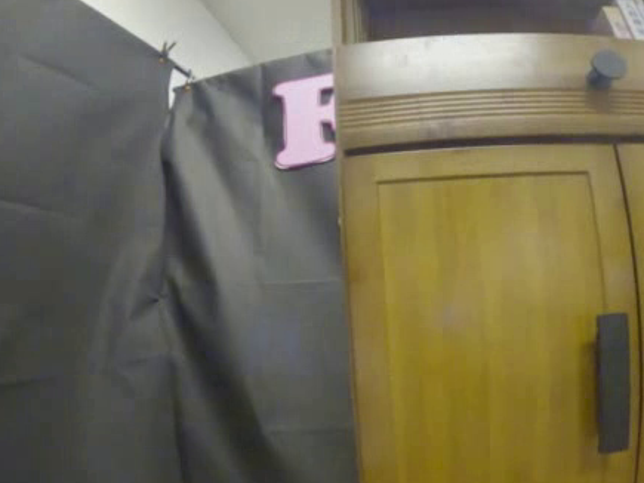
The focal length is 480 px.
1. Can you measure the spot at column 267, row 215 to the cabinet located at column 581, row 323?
68.8 cm
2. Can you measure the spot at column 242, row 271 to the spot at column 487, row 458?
66.4 cm
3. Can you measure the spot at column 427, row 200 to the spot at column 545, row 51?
17.8 cm
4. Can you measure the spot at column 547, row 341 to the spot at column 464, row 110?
19.3 cm
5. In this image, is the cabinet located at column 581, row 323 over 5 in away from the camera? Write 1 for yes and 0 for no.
1
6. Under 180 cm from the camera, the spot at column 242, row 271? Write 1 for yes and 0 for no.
1
